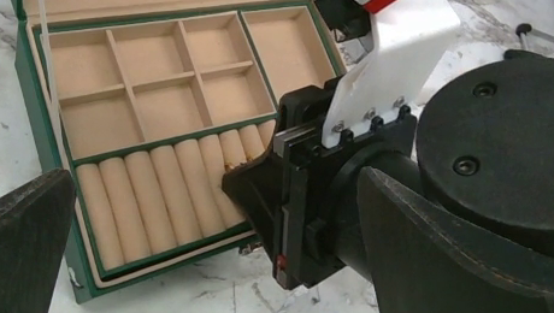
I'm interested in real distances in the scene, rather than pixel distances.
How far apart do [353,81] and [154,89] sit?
0.181 metres

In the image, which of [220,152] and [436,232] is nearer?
[436,232]

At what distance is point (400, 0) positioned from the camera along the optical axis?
204 millimetres

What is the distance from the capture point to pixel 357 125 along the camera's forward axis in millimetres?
231

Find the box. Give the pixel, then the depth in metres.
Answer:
(43, 133), 0.300 metres

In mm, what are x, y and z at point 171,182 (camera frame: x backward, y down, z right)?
(-320, 16, -65)

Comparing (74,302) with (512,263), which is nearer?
(512,263)

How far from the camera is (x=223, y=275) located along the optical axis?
1.235ft

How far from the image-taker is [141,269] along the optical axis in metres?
0.296

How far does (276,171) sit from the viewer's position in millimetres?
285

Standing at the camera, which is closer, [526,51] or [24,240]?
[24,240]

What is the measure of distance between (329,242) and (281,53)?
7.98 inches

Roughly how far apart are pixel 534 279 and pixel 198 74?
0.980 ft

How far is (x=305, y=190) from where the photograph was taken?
22.7 cm

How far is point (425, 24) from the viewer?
20.5cm

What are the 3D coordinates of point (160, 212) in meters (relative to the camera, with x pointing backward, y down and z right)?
(-0.312, 0.033, -0.070)

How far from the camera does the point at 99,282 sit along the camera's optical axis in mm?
278

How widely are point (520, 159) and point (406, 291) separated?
4.7cm
